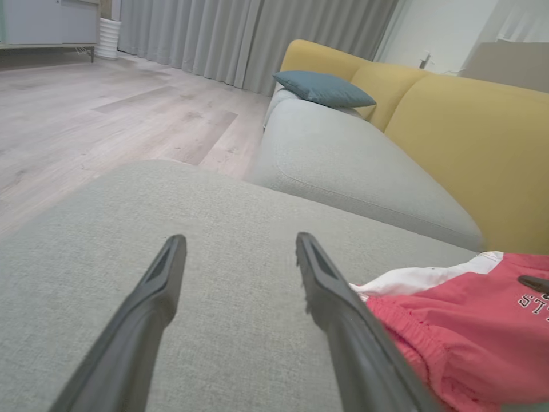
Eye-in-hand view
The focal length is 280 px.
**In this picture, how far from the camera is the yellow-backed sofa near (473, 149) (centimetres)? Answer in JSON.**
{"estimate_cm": 92}

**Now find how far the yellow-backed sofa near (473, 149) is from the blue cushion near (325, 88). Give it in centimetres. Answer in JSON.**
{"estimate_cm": 95}

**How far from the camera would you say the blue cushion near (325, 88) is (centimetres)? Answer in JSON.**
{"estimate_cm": 166}

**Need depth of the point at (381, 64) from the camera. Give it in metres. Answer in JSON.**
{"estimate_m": 2.24}

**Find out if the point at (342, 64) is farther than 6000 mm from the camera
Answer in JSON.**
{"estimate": false}

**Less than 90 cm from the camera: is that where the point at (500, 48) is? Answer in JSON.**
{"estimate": false}

